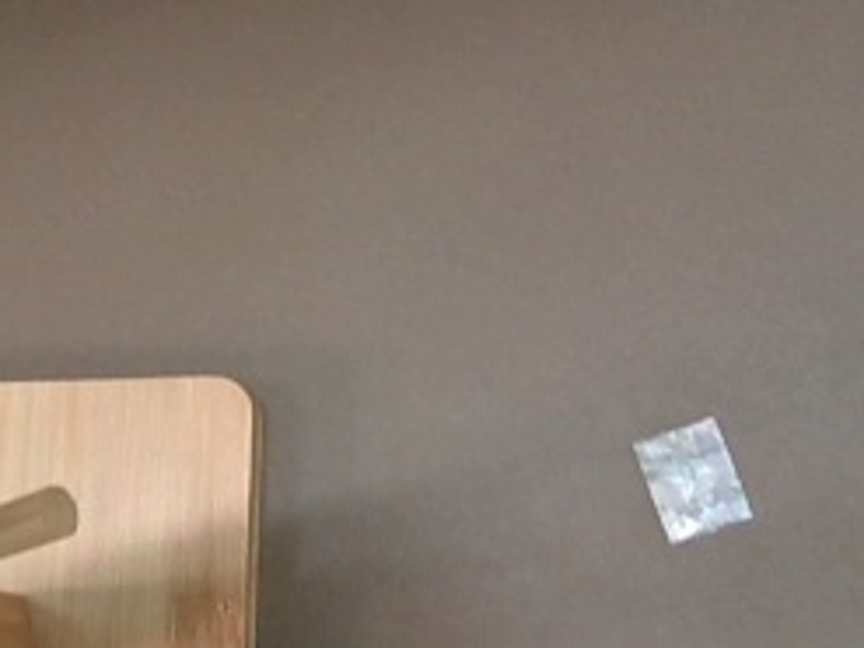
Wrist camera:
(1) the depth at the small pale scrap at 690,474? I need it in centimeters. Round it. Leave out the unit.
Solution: 38
